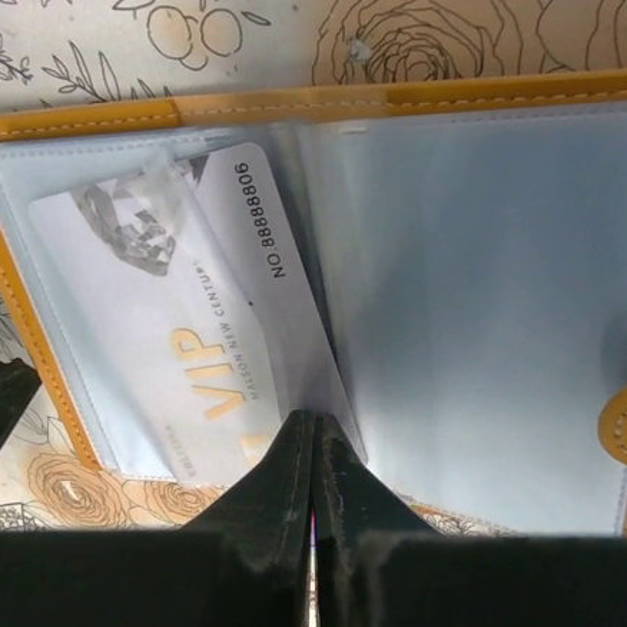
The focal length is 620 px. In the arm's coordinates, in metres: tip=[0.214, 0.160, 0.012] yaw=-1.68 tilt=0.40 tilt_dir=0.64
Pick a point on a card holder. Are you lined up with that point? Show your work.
Card holder: at (559, 149)
Going straight down, the gripper lands at: (315, 424)
Error right in the picture ≈ 0.044 m
Error up in the picture ≈ 0.068 m
Picture right, in the arm's axes = (cos(yaw), sin(yaw)) = (cos(-1.68), sin(-1.68)) = (-0.109, -0.994)
Picture up, in the arm's axes = (-sin(yaw), cos(yaw)) = (0.994, -0.109)
Move = error right * picture right + error up * picture up = 0.044 * (-0.109, -0.994) + 0.068 * (0.994, -0.109) = (0.063, -0.051) m
New position = tip + move = (0.214, 0.160) + (0.063, -0.051) = (0.277, 0.109) m
Length of the move = sqrt(0.063^2 + (-0.051)^2) = 0.081 m
Lined up (within 0.02 m)? 0.081 >= 0.02, so no
